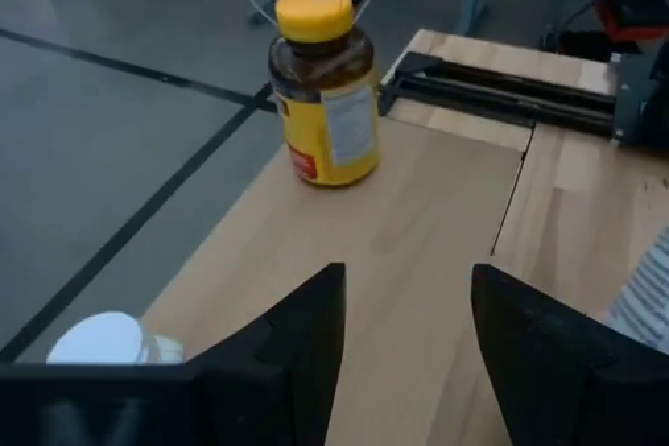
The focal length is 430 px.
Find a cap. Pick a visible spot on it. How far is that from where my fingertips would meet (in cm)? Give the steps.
Where the fingertips would meet: pixel (415, 287), depth ≈ 11.0 cm
Cap: pixel (313, 8), depth ≈ 25.3 cm
Ahead = object depth − fingertip depth = 25.3 − 11.0 = 14.3 cm
Right of the fingertips ≈ -4.7 cm
Down from the fingertips ≈ -14.0 cm
Distance = √(ahead² + right² + down²) = √(14.3² + (-4.7)² + (-14.0)²) = 20.6 cm
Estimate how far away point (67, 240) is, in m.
1.502
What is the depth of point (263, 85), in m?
2.072
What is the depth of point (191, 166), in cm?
172.4
